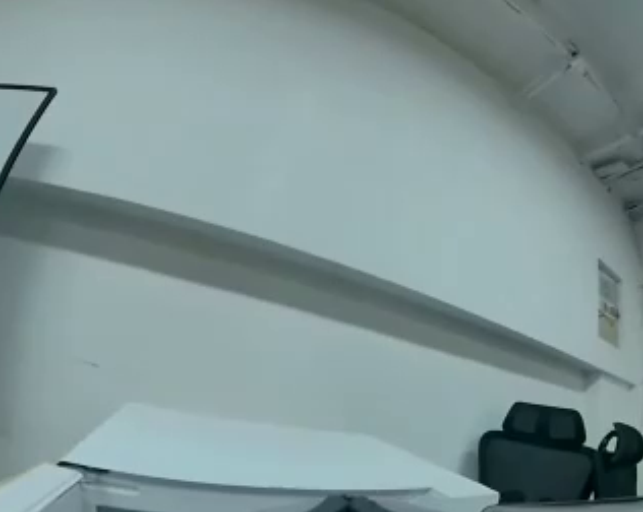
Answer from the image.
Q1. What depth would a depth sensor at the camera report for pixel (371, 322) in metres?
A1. Around 1.100 meters.

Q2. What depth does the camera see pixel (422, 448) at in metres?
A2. About 0.995 meters from the camera.

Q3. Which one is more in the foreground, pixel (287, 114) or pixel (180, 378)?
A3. Pixel (180, 378) is nearer the lens.

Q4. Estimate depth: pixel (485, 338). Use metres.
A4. I'd estimate 1.256 meters.

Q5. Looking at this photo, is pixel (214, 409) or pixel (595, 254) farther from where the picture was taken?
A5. Probably pixel (595, 254).

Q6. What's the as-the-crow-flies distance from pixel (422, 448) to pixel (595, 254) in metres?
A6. They're about 1.766 meters apart.

